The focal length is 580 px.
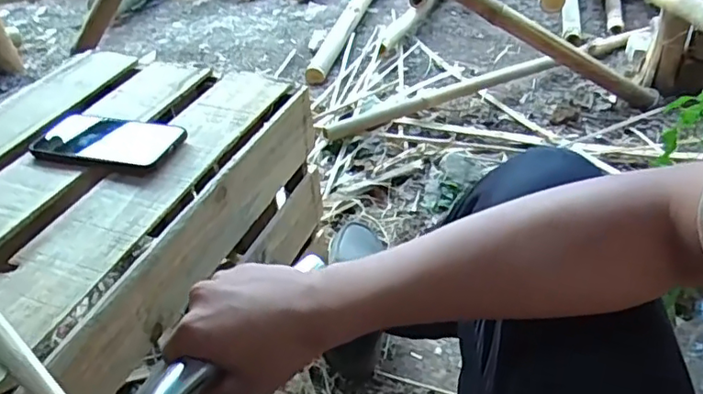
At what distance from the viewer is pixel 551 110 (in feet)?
4.275

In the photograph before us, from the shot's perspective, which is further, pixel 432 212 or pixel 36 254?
pixel 432 212

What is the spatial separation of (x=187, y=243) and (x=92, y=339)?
0.134m

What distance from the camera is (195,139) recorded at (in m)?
0.651

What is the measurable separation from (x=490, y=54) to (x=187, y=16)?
1.108 meters

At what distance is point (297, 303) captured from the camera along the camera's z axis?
15.27 inches

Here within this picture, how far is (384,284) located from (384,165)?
0.804 metres

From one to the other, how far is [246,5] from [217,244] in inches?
65.13

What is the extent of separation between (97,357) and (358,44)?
54.47 inches

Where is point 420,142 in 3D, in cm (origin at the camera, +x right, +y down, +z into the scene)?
(14.8, -11.7, 124.9)

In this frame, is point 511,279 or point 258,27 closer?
point 511,279

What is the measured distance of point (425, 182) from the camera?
3.732 feet

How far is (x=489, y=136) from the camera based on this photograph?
1242mm

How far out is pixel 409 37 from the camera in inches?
64.03

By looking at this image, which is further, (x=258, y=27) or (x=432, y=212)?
(x=258, y=27)

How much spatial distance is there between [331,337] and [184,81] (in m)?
0.492

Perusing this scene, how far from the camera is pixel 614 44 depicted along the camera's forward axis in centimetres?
149.6

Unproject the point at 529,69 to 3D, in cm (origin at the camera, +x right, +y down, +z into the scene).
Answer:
(43.4, -31.3, 142.6)

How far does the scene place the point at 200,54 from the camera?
5.874 ft

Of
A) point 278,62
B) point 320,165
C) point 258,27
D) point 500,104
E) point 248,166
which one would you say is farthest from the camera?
point 258,27

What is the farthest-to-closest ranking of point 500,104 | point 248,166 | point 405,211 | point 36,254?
point 500,104, point 405,211, point 248,166, point 36,254

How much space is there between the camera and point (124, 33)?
1998 millimetres

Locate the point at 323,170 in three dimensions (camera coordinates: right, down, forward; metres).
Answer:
(-0.057, -0.053, 1.189)
